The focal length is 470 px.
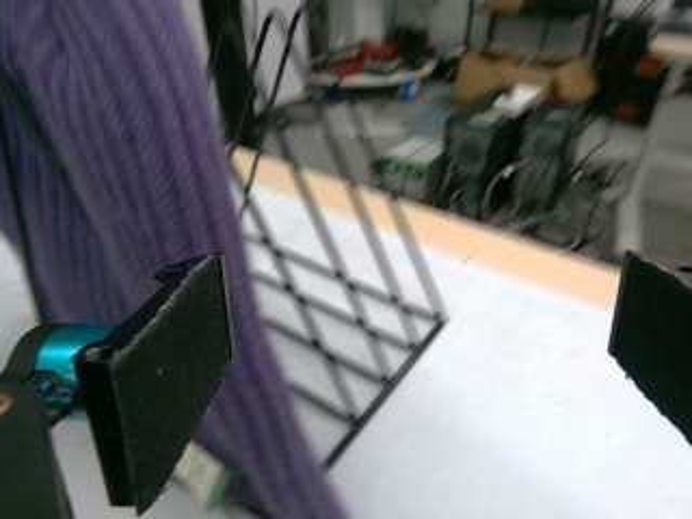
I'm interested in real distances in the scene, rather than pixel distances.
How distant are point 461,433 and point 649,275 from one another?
178mm

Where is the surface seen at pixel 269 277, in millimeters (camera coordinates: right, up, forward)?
(-55, -13, 346)

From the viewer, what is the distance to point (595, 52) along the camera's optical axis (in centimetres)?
236.0

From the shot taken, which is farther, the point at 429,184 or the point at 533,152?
the point at 429,184

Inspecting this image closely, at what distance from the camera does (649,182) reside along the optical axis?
1.870 meters

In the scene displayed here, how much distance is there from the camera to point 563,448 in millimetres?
231

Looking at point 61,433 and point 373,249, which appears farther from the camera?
point 373,249

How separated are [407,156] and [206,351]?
171.7 cm

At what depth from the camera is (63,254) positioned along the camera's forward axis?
0.664 ft

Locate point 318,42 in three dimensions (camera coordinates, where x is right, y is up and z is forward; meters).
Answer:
(-0.164, 1.341, 2.899)

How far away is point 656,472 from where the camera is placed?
21.8cm

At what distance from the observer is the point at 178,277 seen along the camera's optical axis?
8.4cm

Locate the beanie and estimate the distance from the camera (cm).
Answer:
[98,163], 12.3 cm

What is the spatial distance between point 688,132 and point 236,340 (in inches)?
67.71

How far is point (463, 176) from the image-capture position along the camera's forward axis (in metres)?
1.525

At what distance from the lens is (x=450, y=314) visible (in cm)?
31.3

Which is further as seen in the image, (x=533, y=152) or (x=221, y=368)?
(x=533, y=152)

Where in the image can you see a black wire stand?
(347, 269)

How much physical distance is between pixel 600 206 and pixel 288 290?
1.692 metres
